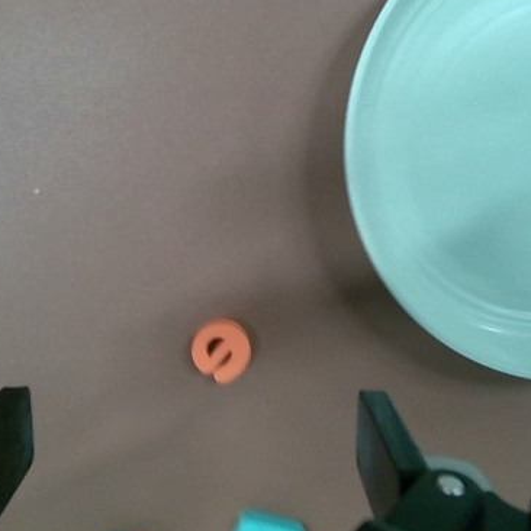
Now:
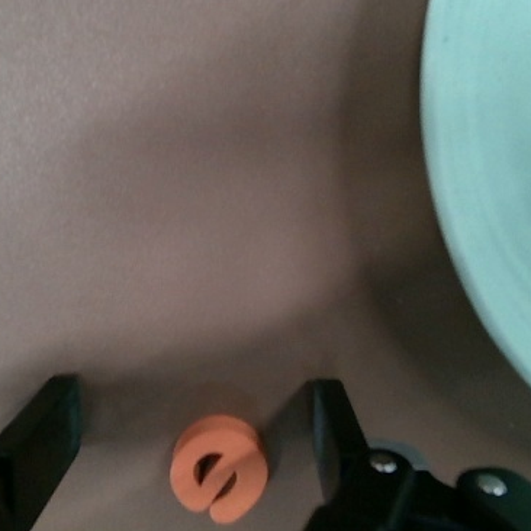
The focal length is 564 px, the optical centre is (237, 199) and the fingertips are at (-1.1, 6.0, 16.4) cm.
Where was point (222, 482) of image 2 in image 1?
[223, 356]
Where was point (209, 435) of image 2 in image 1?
[217, 327]
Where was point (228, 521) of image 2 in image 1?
[225, 382]
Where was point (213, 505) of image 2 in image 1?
[216, 370]
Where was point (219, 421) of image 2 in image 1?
[224, 321]
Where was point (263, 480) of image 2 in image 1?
[247, 357]
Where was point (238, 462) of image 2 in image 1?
[233, 344]
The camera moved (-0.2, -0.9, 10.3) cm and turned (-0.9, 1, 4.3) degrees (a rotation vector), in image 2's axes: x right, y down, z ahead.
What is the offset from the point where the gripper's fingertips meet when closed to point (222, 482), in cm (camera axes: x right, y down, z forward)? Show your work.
Match in image 1: (223, 356)
Lens distortion: small
With the camera's turn undone = (223, 356) rotated by (0.9, -1, -4.3) degrees = (225, 348)
Disparity in y = 348 - 482 = -134 px
Pixels from centre = 348 - 199 = 149 px
Depth = (focal length * move down - pixels from centre * move ahead) / disparity = (564 * (-0.9) - 149 * 10.3) / (-134) = (-507.6 - 1534.7) / (-134) = -2042.3 / (-134) = 15.2 cm
Right of the camera = (x - centre x) * depth / focal length = (222 - 237) * 15.2 / 564 = -0.4 cm
Down from the camera = (y - centre y) * depth / focal length = (482 - 199) * 15.2 / 564 = 7.6 cm
From the fingertips = (right, down, depth) - fingertips = (-0.4, 7.6, 15.2) - (-1.1, 6.0, 16.4) = (0.7, 1.6, -1.2) cm
Between the fingers? maybe
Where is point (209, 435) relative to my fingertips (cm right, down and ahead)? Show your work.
Match in image 1: (217, 327)
Lens distortion: small
With the camera's turn undone = (217, 327) rotated by (0.9, -1, -4.3) degrees = (217, 319)
Disparity in y = 319 - 435 = -116 px
Pixels from centre = 319 - 199 = 120 px
Depth = (focal length * move down - pixels from centre * move ahead) / disparity = (564 * (-0.9) - 120 * 10.3) / (-116) = (-507.6 - 1236) / (-116) = -1743.6 / (-116) = 15.0 cm
Right of the camera = (x - centre x) * depth / focal length = (209 - 237) * 15.0 / 564 = -0.7 cm
Down from the camera = (y - centre y) * depth / focal length = (435 - 199) * 15.0 / 564 = 6.3 cm
From the fingertips = (right, down, depth) - fingertips = (-0.7, 6.3, 15.0) - (-1.1, 6.0, 16.4) = (0.4, 0.3, -1.4) cm
Between the fingers? yes
